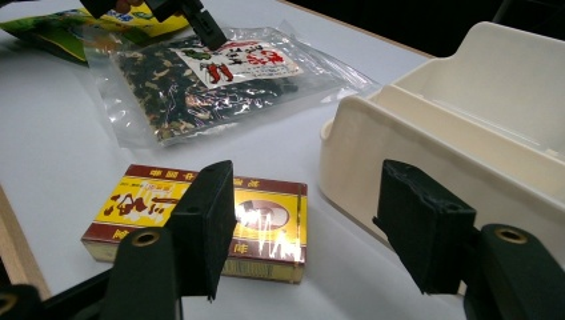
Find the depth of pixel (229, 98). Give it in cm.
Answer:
26.7 centimetres
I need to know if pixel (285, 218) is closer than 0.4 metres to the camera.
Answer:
yes
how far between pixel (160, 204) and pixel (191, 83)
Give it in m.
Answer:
0.140 metres
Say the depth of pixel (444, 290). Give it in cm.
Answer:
7.3 centimetres
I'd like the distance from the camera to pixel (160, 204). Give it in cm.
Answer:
17.0 centimetres
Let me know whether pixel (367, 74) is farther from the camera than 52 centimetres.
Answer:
no
